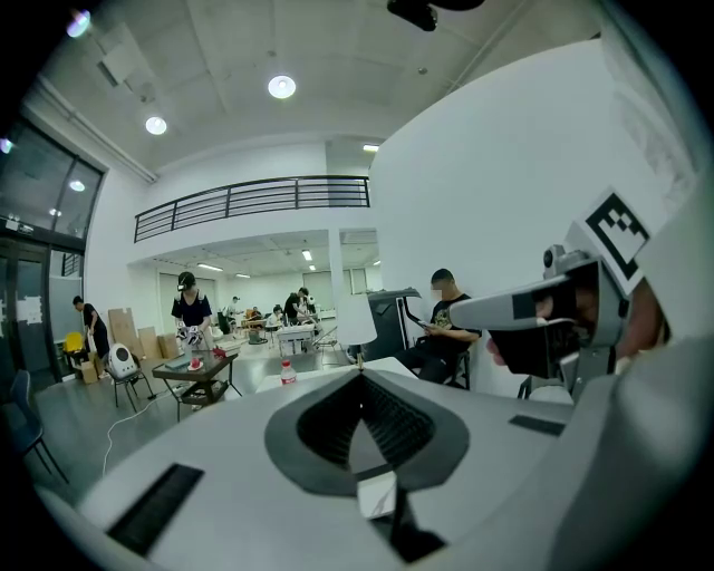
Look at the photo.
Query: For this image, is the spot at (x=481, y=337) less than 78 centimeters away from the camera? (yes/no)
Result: no
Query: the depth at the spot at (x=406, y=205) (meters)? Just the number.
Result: 2.083
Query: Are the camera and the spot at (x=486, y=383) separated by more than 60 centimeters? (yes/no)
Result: yes
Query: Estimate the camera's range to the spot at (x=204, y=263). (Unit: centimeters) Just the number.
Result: 383.7
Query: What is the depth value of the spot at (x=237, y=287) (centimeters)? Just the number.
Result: 528.9
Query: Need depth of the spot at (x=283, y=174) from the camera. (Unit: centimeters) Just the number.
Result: 311.7
